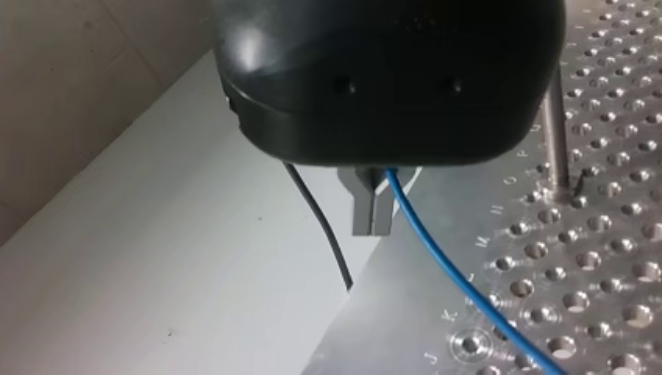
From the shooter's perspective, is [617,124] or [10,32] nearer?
[617,124]

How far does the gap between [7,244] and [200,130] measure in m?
0.917

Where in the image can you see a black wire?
[327,228]

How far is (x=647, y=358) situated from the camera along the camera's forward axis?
158 millimetres

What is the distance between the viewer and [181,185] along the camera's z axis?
1.724 meters

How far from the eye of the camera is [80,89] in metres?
2.158

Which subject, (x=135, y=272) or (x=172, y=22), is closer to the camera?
(x=135, y=272)

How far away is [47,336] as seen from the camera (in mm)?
1422

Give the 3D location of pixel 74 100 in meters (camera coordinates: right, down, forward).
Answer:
(-1.180, -0.457, 2.144)

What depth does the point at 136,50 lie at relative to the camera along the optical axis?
7.596 ft

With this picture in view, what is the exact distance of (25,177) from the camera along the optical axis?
81.02 inches

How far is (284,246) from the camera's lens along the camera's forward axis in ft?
4.199

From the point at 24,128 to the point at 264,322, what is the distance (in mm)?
1578

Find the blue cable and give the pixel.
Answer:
(448, 269)

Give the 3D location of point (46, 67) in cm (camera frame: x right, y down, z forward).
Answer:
(-124.3, -57.6, 203.6)

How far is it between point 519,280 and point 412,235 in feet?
0.183

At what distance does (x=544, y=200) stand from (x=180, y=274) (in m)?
1.292

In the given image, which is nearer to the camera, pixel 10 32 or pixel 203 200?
pixel 203 200

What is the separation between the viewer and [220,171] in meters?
1.688

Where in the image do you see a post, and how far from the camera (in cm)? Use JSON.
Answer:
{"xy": [553, 128], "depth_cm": 19.7}
